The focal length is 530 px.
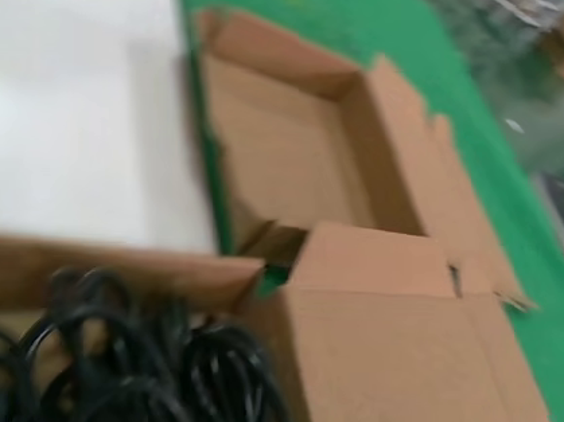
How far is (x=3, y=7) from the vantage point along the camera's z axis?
1.393ft

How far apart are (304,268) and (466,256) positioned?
194 mm

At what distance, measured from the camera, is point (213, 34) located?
1.682 feet

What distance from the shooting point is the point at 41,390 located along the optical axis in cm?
27.9

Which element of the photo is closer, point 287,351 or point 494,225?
point 287,351

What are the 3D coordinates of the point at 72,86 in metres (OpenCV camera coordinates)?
(-0.163, -0.097, 0.418)

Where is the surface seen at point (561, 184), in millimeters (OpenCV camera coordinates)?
(1327, -125, 2442)

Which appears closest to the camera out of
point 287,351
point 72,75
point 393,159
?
point 287,351

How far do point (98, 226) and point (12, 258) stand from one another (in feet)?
0.324

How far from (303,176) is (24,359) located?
0.312m

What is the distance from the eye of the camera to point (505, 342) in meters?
0.437

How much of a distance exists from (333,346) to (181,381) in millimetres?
109

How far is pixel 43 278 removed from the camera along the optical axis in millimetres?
283

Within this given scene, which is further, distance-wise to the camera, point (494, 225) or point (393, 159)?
point (494, 225)

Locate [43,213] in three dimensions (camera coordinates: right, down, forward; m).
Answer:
(-0.153, 0.001, 0.344)

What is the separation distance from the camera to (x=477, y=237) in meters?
0.633

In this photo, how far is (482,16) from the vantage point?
4.635 meters

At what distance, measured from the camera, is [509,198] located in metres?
0.760

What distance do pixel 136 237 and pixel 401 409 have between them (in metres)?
0.215

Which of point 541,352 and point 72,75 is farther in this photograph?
point 541,352

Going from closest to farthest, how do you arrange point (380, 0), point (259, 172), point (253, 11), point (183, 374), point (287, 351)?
1. point (183, 374)
2. point (287, 351)
3. point (259, 172)
4. point (253, 11)
5. point (380, 0)

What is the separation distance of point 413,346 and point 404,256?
2.84 inches

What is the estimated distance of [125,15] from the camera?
1.651 feet
